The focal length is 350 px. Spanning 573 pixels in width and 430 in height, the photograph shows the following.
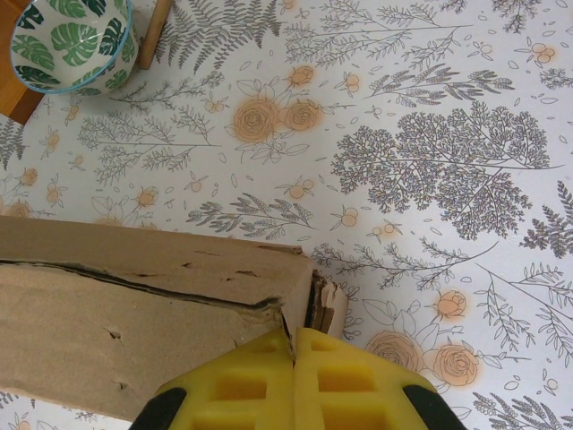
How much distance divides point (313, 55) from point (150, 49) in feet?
0.533

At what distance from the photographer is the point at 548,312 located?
0.747ft

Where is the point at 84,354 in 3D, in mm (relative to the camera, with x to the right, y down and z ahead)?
(-68, 46, 115)

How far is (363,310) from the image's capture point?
0.829 feet

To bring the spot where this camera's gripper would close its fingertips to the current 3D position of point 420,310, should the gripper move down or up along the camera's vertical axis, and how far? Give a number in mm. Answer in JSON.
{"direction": "down", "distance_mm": 32}

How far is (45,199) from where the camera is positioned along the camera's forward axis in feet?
1.104

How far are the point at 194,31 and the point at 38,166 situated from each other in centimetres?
20.7

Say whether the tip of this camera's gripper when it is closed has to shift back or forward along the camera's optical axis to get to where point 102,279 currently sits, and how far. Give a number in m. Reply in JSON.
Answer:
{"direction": "forward", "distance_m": 0.020}

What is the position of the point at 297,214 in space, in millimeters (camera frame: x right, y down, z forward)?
(7, 0, 279)

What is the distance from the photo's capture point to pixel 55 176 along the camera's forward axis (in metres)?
0.340

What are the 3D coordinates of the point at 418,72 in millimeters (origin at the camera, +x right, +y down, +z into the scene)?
(106, -117, 285)

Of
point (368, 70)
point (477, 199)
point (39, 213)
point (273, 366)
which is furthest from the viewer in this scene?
point (39, 213)

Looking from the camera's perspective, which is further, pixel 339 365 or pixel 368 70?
pixel 368 70

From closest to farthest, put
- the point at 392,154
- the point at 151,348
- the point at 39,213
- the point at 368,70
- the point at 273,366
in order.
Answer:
1. the point at 273,366
2. the point at 151,348
3. the point at 392,154
4. the point at 368,70
5. the point at 39,213

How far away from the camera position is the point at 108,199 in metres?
0.321

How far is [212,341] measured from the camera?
4.01 inches

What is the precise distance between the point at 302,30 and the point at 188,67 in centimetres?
11.4

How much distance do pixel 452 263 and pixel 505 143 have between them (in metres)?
0.099

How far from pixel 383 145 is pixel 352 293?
0.387ft

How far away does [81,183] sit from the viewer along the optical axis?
332 millimetres

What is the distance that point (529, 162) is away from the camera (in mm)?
251

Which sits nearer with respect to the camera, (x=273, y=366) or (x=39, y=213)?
(x=273, y=366)

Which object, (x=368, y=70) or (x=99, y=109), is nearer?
(x=368, y=70)

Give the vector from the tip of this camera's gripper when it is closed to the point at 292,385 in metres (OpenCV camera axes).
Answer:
(-0.001, -0.004, -0.029)

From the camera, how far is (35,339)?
121 mm

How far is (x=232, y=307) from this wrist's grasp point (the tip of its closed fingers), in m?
0.020

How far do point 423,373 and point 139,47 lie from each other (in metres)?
0.379
